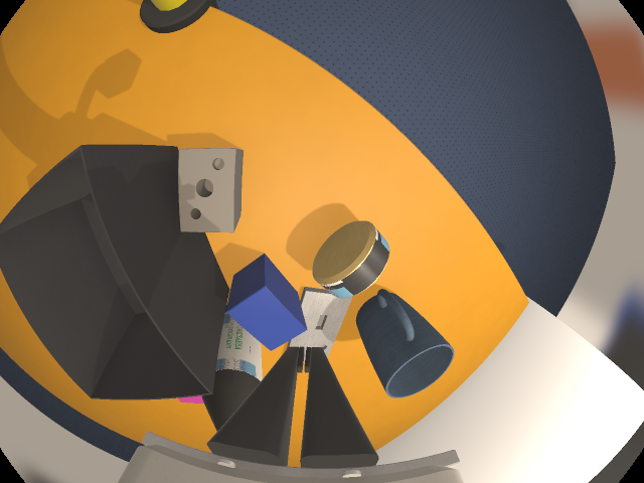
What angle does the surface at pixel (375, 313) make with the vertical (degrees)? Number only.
5
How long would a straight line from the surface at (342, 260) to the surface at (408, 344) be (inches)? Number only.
4.8
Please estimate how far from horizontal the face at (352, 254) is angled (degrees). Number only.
89
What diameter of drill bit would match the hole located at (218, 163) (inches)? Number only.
0.4
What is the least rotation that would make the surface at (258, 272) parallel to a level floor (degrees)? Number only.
90
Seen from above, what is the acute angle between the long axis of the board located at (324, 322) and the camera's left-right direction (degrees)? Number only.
74
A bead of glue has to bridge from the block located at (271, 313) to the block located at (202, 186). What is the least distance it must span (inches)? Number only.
2.1
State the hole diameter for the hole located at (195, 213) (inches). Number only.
0.4
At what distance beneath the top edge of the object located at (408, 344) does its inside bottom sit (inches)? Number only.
4.7
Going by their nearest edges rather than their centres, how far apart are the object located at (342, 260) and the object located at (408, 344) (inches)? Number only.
1.7
